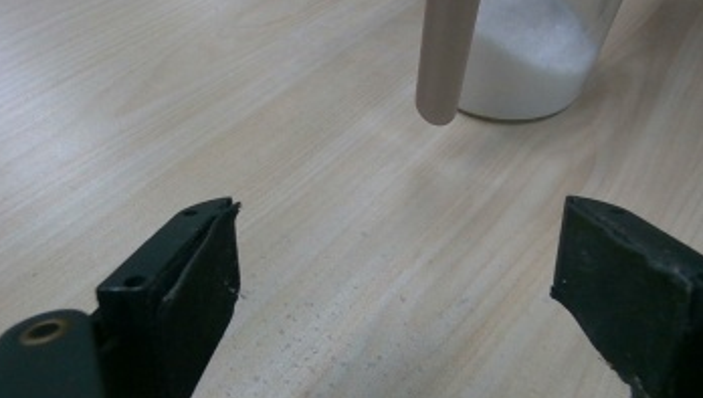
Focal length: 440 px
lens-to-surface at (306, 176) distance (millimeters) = 184
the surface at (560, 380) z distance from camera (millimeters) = 129
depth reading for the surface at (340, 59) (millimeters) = 233
